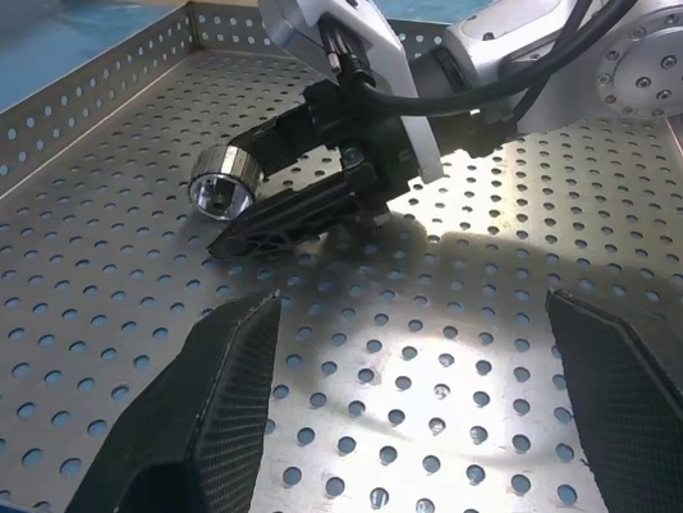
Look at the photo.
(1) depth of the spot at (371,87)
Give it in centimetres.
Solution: It's about 16.7 centimetres away.
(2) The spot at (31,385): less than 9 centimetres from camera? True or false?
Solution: false
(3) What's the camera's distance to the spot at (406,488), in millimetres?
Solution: It's about 158 millimetres away.
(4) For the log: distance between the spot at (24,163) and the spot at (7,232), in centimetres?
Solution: Somewhere around 5.6 centimetres.
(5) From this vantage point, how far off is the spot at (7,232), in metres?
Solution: I'd estimate 0.259 metres.
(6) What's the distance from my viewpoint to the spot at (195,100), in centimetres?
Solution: Its depth is about 37.8 centimetres.
